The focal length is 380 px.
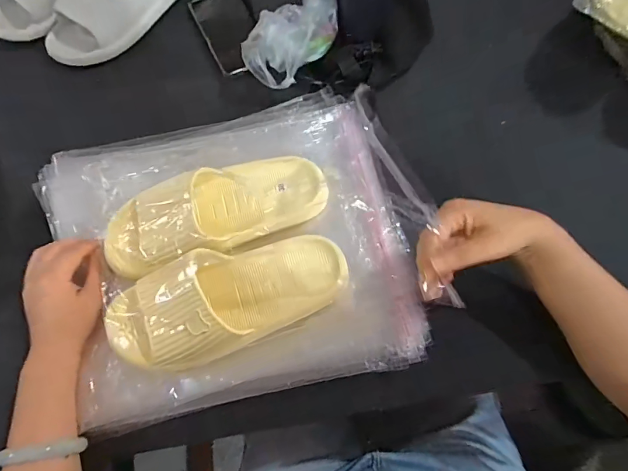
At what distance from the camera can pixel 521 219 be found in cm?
34.4

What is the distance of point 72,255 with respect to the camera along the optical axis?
41.3cm

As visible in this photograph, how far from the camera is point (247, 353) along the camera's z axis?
0.383 metres

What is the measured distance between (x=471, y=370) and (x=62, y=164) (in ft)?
2.235

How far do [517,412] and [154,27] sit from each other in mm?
840

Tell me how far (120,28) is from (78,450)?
55.2 centimetres

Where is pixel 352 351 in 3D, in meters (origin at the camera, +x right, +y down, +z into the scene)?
(0.038, 0.116, 0.379)

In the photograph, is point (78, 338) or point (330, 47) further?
point (330, 47)

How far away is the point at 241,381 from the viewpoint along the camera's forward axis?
377 mm

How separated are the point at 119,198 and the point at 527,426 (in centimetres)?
66.4

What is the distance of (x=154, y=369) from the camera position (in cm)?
38.1

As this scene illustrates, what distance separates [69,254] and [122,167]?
110 millimetres

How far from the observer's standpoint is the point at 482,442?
1.692 feet

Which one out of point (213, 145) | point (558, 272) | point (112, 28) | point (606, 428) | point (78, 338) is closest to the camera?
point (558, 272)

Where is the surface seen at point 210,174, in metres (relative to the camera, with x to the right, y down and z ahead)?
(-0.117, -0.069, 0.431)

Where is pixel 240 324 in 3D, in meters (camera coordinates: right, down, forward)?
(-0.077, 0.094, 0.398)

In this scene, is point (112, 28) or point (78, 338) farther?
point (112, 28)

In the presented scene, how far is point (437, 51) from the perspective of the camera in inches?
21.29

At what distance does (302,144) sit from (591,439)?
1.853 feet

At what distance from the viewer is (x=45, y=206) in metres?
0.453

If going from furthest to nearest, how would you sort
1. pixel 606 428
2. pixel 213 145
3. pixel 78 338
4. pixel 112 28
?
pixel 112 28 > pixel 606 428 > pixel 213 145 > pixel 78 338

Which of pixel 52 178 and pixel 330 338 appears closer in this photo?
pixel 330 338

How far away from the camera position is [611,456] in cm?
50.6
